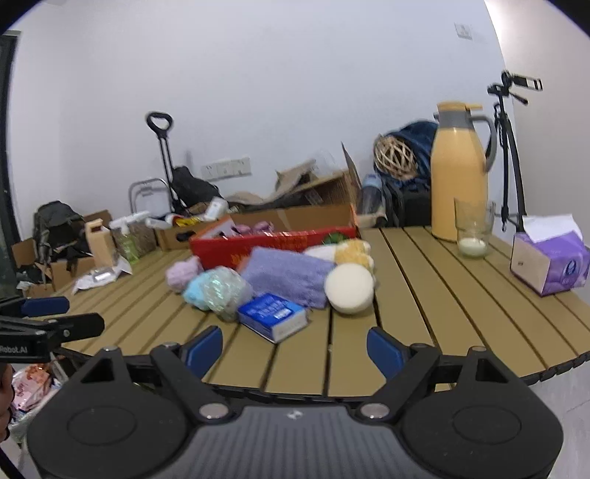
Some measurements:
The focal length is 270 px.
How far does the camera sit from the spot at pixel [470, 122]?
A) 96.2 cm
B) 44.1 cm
B)
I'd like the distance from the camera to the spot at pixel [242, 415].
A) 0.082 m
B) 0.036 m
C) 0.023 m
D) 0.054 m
D)
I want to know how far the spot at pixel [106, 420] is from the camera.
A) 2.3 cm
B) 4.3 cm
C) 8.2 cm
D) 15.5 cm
B)
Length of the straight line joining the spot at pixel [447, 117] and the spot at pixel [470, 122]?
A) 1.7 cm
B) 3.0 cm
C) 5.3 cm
C)
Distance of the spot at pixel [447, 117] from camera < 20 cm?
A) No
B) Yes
A)
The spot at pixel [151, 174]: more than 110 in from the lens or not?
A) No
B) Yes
A)
